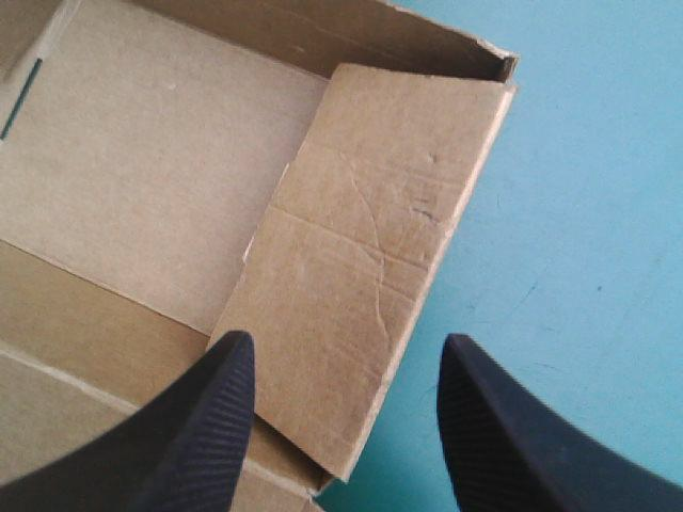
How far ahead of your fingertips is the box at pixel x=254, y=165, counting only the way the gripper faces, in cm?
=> 21.1 centimeters.
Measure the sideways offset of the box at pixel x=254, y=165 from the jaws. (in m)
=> 0.054 meters to the left.
